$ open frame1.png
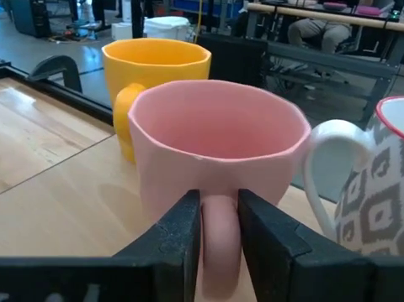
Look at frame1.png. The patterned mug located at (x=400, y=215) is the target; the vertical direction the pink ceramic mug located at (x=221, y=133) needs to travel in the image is down.
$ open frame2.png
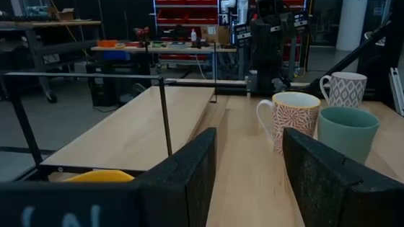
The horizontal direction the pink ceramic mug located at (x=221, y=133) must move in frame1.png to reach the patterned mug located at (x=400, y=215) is right.
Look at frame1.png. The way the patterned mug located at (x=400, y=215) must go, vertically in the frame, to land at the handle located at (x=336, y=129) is up.
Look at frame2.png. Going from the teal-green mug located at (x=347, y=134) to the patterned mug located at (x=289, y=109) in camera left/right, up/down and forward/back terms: 7 cm left, 3 cm up and 6 cm forward.
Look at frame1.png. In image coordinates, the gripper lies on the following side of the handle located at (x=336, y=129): left.
